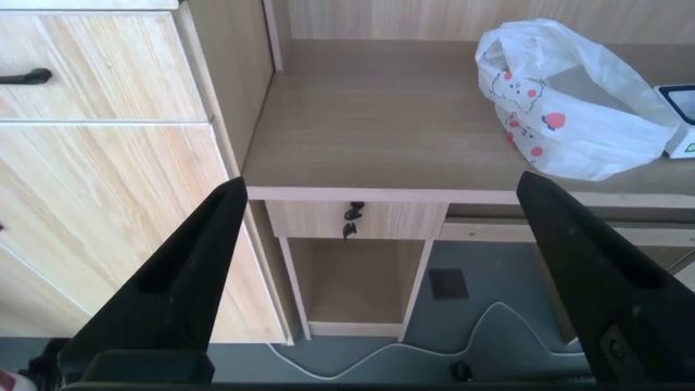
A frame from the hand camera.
Q1. Which object has the greater depth, the point at column 177, row 29 or the point at column 653, row 234?
A1. Looking at the point at column 177, row 29 and the point at column 653, row 234, the one further back is the point at column 653, row 234.

Q2. How far does the key at column 350, row 226 lie from the point of view of this shot?
A2. The distance from the camera to the key at column 350, row 226 is 57.5 cm.

Q3. Is the point at column 160, row 42 at less than 79 cm from the camera? True or false?
A3. true

Q4. Compare the point at column 75, row 164 with the point at column 316, row 259: which one is closer to the camera?
A4. Between the point at column 75, row 164 and the point at column 316, row 259, the lens is nearest to the point at column 75, row 164.

Q5. What is the depth value of the point at column 415, row 160?
A5. The camera's distance to the point at column 415, row 160 comes out to 56.3 cm.

Q6. Where along the depth axis is the point at column 290, row 226, counting from the camera?
A6. From the viewpoint of this photo, the point at column 290, row 226 is 60.8 cm away.

